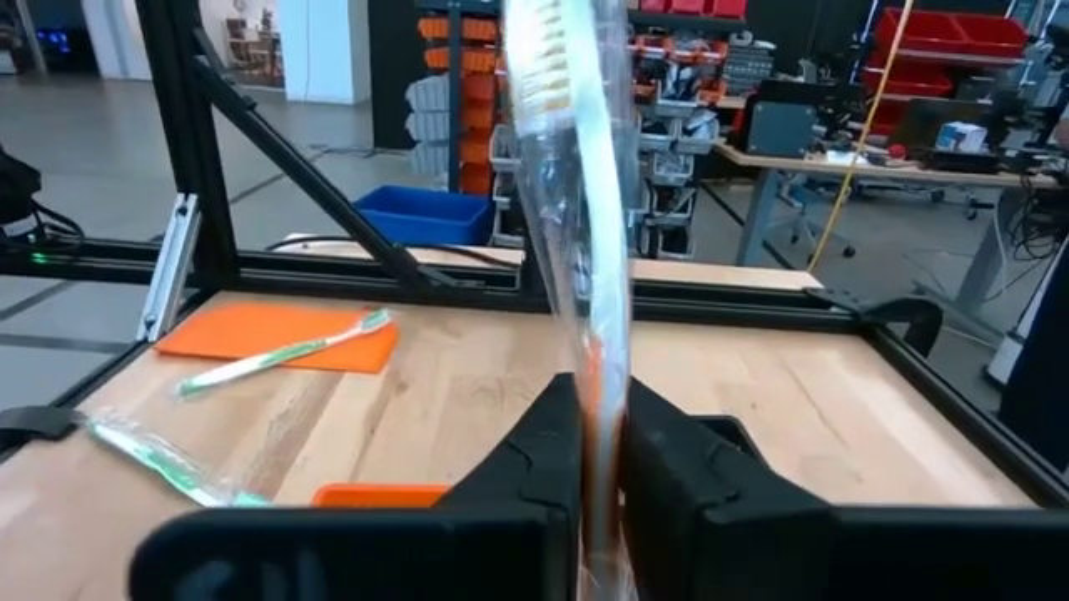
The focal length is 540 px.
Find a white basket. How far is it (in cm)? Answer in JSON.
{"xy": [428, 90], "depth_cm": 243.9}
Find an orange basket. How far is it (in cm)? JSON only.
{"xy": [476, 30], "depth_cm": 227.7}
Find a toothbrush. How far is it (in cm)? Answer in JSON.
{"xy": [376, 319], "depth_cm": 52.4}
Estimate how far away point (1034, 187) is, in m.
2.064
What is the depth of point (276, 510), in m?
0.035
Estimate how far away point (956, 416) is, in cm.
46.7
